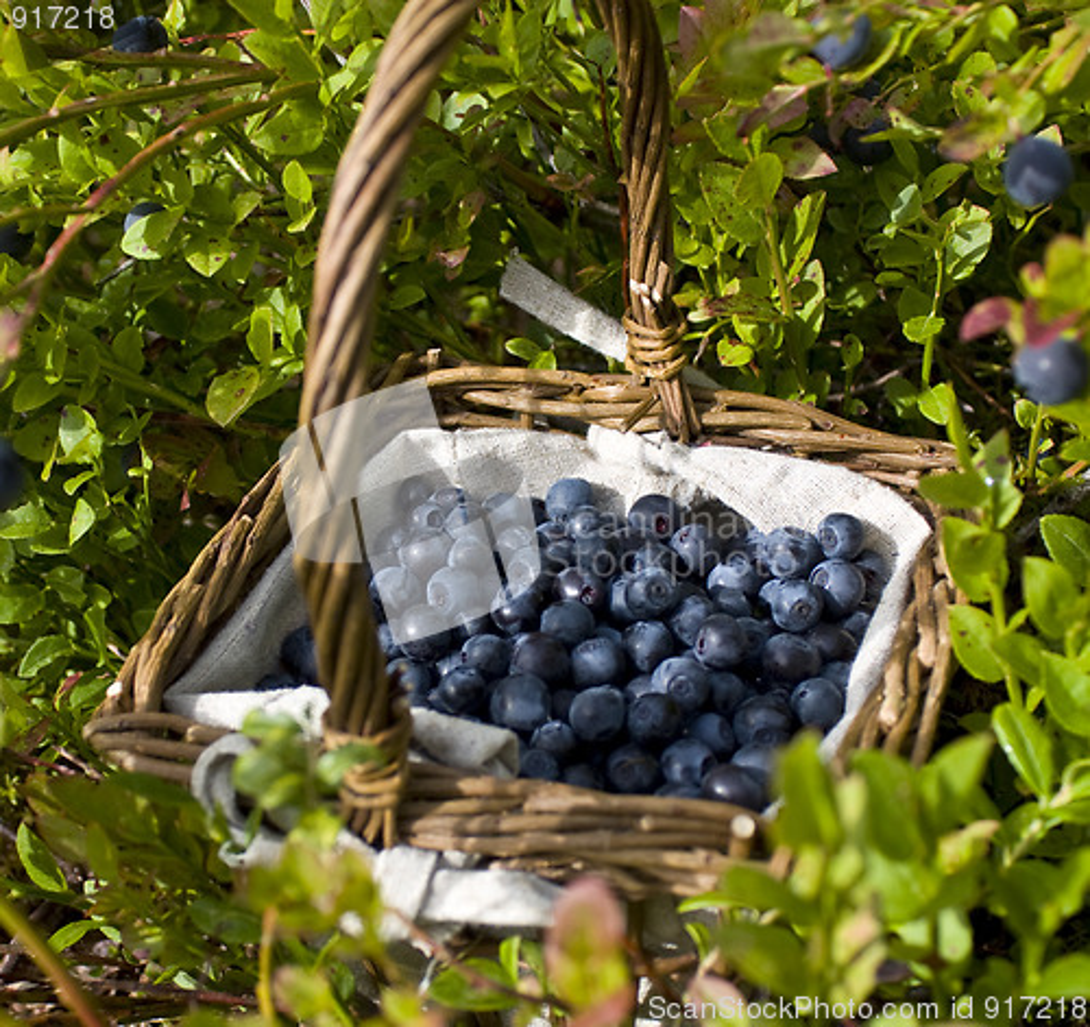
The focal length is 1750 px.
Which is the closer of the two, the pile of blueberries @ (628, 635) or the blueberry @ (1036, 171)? blueberry
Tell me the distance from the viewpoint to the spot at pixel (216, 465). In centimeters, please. 37.8
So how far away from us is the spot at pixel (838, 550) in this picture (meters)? 0.317
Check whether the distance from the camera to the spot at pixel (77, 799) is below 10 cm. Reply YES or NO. NO
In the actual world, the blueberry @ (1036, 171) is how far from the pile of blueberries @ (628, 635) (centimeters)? 10.7
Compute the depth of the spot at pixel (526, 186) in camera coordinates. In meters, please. 0.381
